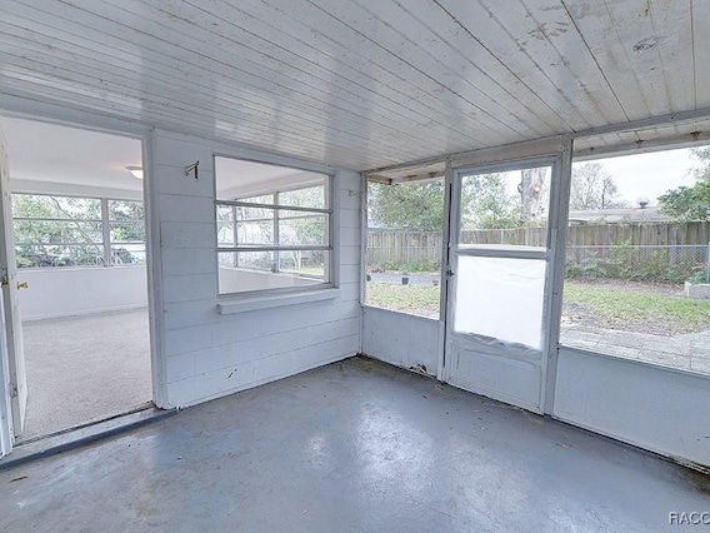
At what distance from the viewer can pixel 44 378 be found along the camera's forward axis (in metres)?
3.46

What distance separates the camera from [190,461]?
226cm

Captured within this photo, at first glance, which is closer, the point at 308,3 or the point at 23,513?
the point at 308,3

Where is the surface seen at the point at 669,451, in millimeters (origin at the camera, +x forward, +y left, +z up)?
(2306, -2072, -1214)

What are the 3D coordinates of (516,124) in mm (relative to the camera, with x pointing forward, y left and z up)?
(2491, -1146, 1004)

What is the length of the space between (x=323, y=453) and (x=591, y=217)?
2.60m

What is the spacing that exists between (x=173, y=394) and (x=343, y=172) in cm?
278

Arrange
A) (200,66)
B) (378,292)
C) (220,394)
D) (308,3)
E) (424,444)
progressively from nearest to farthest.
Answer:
(308,3)
(200,66)
(424,444)
(220,394)
(378,292)

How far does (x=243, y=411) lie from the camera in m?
2.95

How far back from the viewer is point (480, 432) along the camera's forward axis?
2625 millimetres

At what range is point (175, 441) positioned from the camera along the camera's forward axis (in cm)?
249

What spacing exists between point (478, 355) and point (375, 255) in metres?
1.64

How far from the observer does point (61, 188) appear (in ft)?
20.6

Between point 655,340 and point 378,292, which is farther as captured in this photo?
point 378,292

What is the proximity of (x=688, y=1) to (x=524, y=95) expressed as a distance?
83 cm

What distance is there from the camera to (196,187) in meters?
2.96

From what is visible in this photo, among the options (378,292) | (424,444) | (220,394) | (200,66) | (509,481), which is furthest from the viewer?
(378,292)

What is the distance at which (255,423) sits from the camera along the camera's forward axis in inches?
108

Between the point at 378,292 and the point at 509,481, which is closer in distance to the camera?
the point at 509,481

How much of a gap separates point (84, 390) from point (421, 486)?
9.90 ft

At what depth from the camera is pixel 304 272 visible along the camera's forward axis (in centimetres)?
399

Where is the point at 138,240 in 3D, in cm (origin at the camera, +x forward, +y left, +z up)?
(711, 430, 51)

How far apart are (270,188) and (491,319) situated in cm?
269
